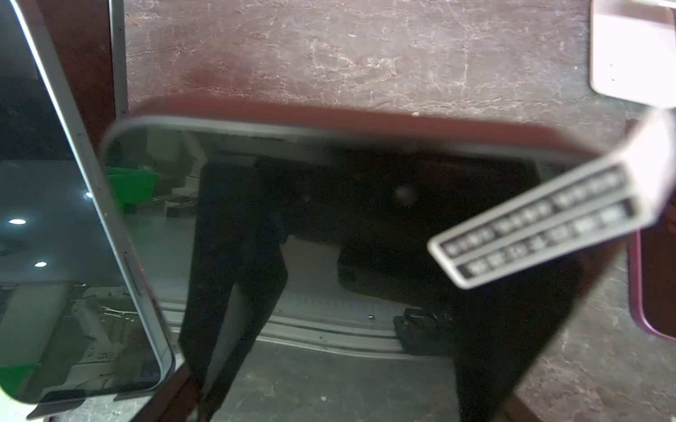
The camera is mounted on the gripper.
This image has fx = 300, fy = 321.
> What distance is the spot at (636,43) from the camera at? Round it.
26 centimeters
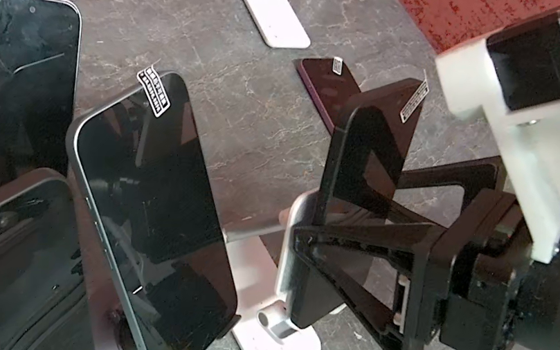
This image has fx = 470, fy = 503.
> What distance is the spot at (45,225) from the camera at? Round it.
15 centimeters
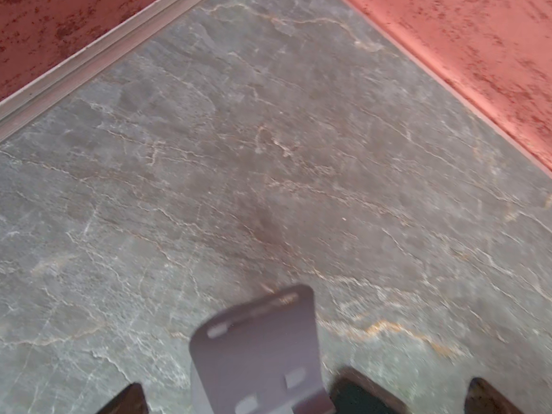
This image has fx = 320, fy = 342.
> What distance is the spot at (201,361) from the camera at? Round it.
14 centimeters
